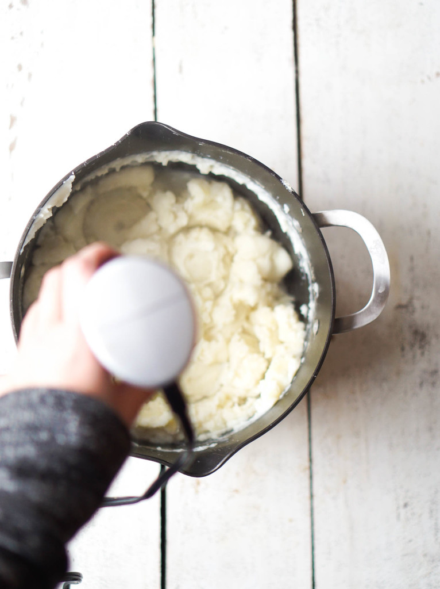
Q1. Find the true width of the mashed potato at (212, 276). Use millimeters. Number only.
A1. 189

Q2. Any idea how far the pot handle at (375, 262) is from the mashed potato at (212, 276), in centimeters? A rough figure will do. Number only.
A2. 11

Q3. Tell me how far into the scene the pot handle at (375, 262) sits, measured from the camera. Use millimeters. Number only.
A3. 467

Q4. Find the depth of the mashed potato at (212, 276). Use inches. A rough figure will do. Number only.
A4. 20

